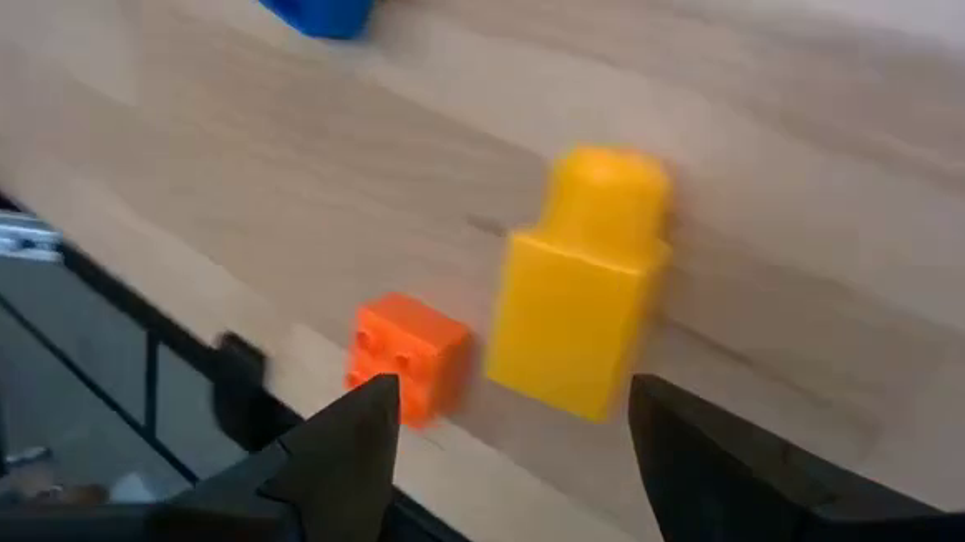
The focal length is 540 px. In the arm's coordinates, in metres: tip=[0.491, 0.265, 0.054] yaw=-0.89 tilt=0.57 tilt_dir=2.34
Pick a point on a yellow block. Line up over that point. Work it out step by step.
Yellow block: pixel (577, 307)
Spot straight below the gripper: (550, 357)
Error right in the picture ≈ 0.004 m
Error up in the picture ≈ 0.013 m
Picture right, in the arm's axes = (cos(yaw), sin(yaw)) = (cos(-0.89), sin(-0.89)) = (0.629, -0.777)
Picture up, in the arm's axes = (-sin(yaw), cos(yaw)) = (0.777, 0.629)
Move = error right × picture right + error up × picture up = 0.004 × (0.629, -0.777) + 0.013 × (0.777, 0.629) = (0.013, 0.005) m
Target = tip + move = (0.491, 0.265) + (0.013, 0.005) = (0.504, 0.270) m
Distance to move = √(0.013² + 0.005²) = 0.014 m
Lined up to begin with (within 0.02 m)? 0.014 < 0.02, so yes
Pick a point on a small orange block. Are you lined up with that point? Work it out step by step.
Small orange block: pixel (408, 357)
Spot straight below the gripper: (550, 357)
Error right in the picture ≈ -0.048 m
Error up in the picture ≈ -0.018 m
Picture right, in the arm's axes = (cos(yaw), sin(yaw)) = (cos(-0.89), sin(-0.89)) = (0.629, -0.777)
Picture up, in the arm's axes = (-sin(yaw), cos(yaw)) = (0.777, 0.629)
Move = error right × picture right + error up × picture up = -0.048 × (0.629, -0.777) + (-0.018) × (0.777, 0.629) = (-0.044, 0.026) m
Target = tip + move = (0.491, 0.265) + (-0.044, 0.026) = (0.447, 0.291) m
Distance to move = √((-0.044)² + 0.026²) = 0.051 m
Lined up (within 0.02 m)? 0.051 ≥ 0.02, so no
